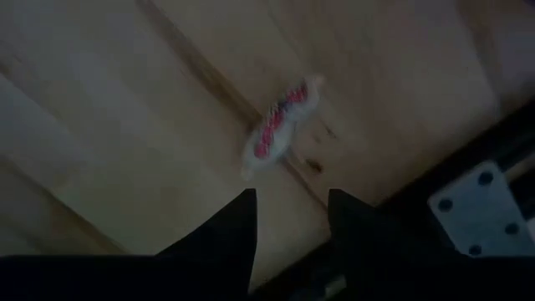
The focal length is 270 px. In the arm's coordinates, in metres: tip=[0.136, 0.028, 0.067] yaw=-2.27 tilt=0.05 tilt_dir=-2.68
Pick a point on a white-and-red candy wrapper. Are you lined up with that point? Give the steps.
White-and-red candy wrapper: at (270, 139)
Spot straight below the gripper: (282, 145)
Gap right in the picture ≈ -0.008 m
Gap up in the picture ≈ 0.004 m
Picture right, in the arm's axes = (cos(yaw), sin(yaw)) = (cos(-2.27), sin(-2.27)) = (-0.644, -0.765)
Picture up, in the arm's axes = (-sin(yaw), cos(yaw)) = (0.765, -0.644)
Move = gap right * picture right + gap up * picture up = -0.008 * (-0.644, -0.765) + 0.004 * (0.765, -0.644) = (0.008, 0.004) m
Target = tip + move = (0.136, 0.028) + (0.008, 0.004) = (0.144, 0.032) m
Distance to move = sqrt(0.008^2 + 0.004^2) = 0.009 m
Lined up (within 0.02 m)? 0.009 < 0.02, so yes
